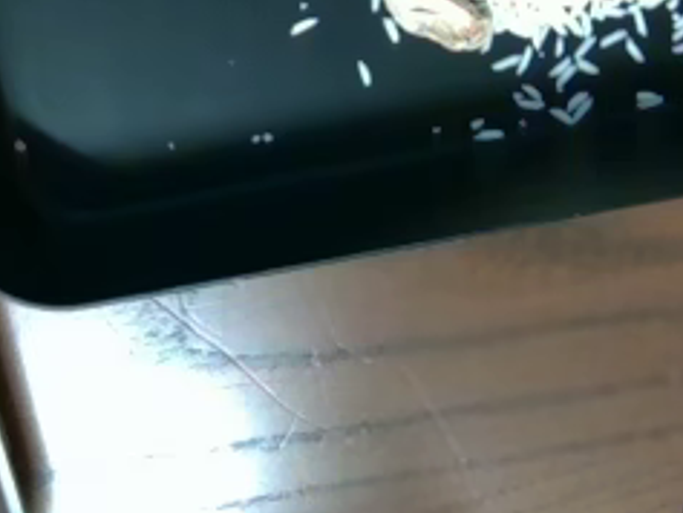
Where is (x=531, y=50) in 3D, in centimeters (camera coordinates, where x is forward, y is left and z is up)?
(23.2, -4.4, 4.9)

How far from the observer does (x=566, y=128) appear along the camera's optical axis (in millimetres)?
239

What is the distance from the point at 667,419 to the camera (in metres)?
0.27

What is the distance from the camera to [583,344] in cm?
26.2

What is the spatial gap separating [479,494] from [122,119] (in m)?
0.14

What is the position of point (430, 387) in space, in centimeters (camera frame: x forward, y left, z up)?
(26.0, -2.3, -3.5)

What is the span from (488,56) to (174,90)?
76 millimetres

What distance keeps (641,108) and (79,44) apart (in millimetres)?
137

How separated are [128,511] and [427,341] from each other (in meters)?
0.10

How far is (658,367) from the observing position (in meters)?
0.27

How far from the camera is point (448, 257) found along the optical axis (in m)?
0.25

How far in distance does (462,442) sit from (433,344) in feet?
0.10

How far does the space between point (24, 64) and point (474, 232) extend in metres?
0.11

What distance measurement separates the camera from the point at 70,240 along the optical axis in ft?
0.73

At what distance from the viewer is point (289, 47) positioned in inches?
8.82

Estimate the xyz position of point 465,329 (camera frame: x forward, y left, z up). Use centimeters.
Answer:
(25.6, -3.1, -1.9)

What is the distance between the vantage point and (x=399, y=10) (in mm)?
224

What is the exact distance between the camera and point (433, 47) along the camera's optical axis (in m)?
0.23
